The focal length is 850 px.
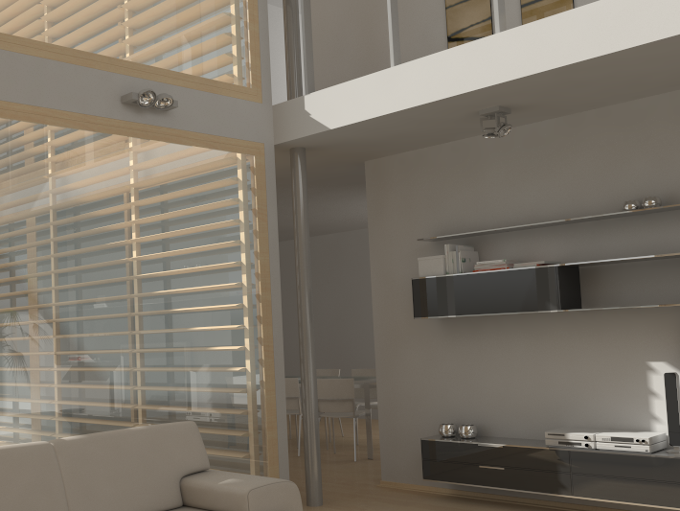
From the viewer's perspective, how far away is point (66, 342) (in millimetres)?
4935

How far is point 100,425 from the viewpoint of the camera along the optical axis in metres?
5.05

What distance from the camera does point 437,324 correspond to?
262 inches

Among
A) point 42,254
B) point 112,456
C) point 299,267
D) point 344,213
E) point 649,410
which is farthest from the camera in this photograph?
point 344,213

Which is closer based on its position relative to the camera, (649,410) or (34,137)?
(34,137)

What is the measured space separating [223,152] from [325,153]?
3.54 ft

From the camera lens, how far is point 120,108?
537 cm

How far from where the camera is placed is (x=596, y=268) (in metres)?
5.81

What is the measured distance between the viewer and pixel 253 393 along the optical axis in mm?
5983

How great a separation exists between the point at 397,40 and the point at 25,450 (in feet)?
11.6

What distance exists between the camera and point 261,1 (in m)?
6.41

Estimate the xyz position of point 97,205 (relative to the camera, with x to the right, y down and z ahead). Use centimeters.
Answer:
(-150, -31, 518)

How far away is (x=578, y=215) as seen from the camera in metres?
5.91

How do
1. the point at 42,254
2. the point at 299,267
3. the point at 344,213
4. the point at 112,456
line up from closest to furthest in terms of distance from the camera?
the point at 112,456 < the point at 42,254 < the point at 299,267 < the point at 344,213

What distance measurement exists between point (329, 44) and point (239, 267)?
8.36 ft

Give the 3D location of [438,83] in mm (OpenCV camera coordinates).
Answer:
(610, -1071, 5372)

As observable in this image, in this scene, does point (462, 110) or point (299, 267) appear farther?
point (299, 267)

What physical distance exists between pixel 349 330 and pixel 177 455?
8.01 metres

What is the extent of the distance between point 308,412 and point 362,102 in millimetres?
2306

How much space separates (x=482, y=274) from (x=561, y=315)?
0.61m

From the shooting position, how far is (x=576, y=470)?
18.2 ft

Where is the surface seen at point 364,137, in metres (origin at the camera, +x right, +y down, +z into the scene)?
(0.18, -0.87, 6.30)

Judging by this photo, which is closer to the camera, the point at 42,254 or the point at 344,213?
the point at 42,254
